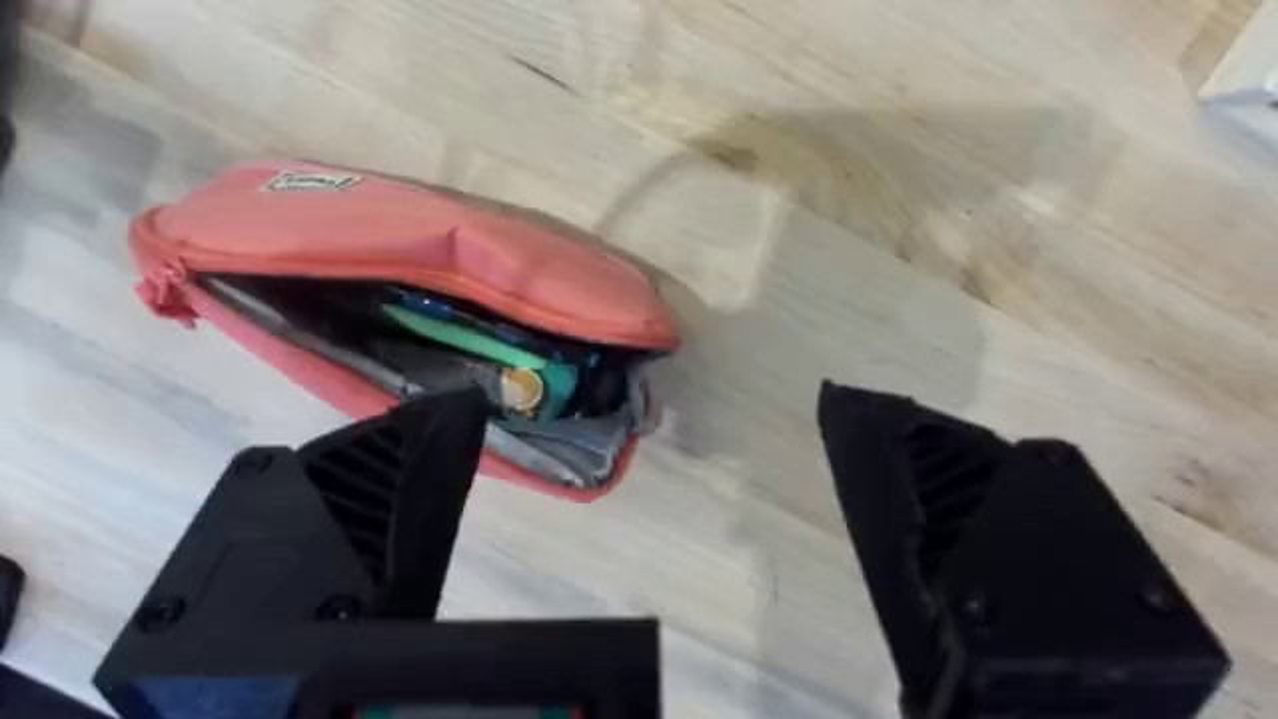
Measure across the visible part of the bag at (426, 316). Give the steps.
True span: about 22.5 cm
Edge pixels: (147, 212), (650, 400)
Span in pixels = sqrt((650 - 147)^2 + (400 - 212)^2) = 537 px
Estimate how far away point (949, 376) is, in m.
0.350
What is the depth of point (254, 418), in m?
0.389
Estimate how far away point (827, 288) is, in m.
0.346
